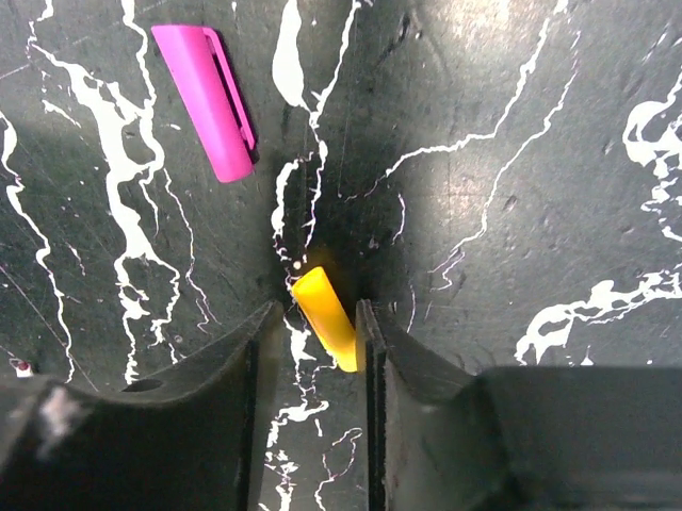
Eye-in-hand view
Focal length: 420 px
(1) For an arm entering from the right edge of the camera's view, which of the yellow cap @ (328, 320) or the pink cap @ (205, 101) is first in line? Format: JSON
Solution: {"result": "the yellow cap"}
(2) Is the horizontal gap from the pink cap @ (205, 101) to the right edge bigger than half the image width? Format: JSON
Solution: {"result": "yes"}
